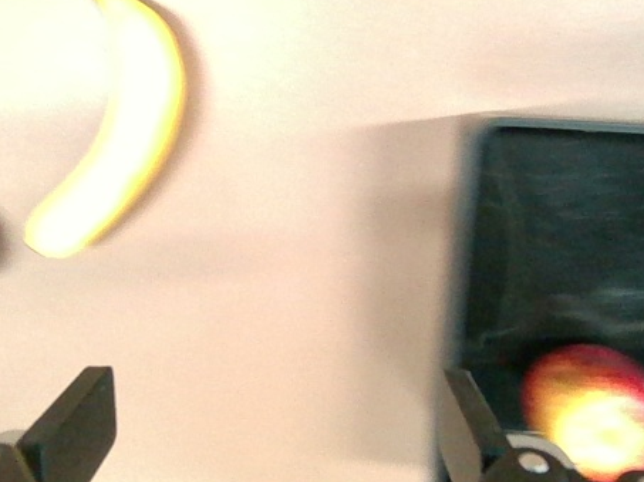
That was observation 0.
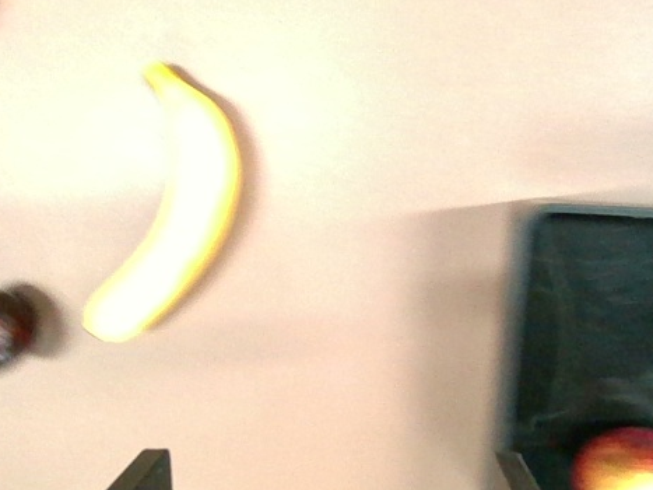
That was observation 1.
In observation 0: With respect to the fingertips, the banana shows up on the left side of the frame.
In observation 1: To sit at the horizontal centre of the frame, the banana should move right.
